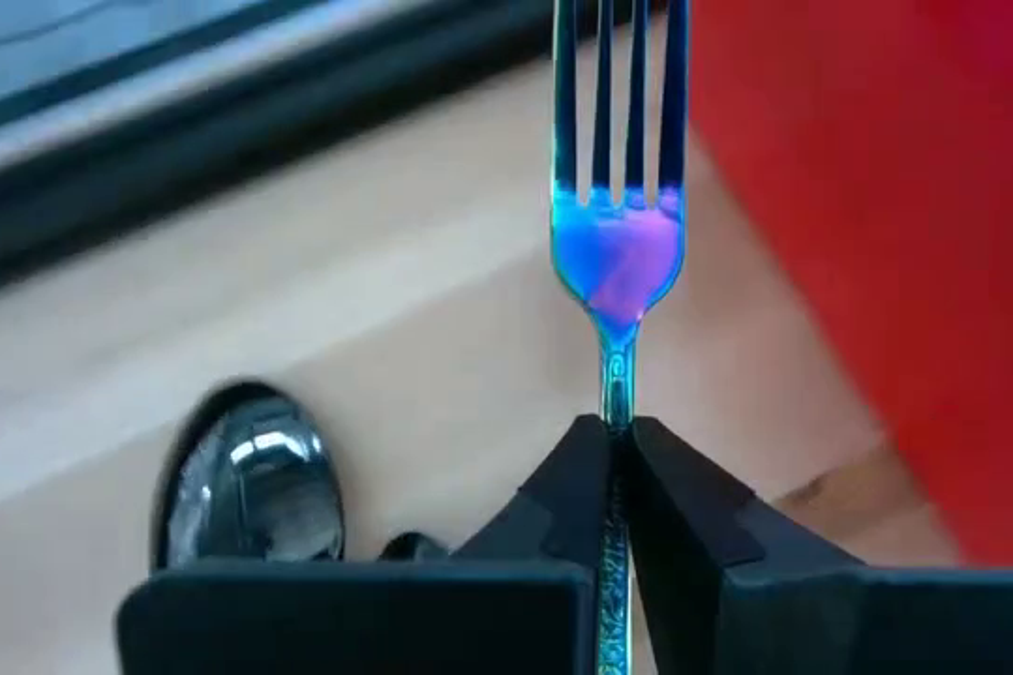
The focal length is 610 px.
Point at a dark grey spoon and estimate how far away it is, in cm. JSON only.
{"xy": [250, 505], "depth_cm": 13.9}
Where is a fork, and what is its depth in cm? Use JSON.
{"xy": [618, 224], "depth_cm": 9.7}
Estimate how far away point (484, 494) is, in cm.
15.0
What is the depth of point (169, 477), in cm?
14.6
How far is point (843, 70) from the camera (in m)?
0.111
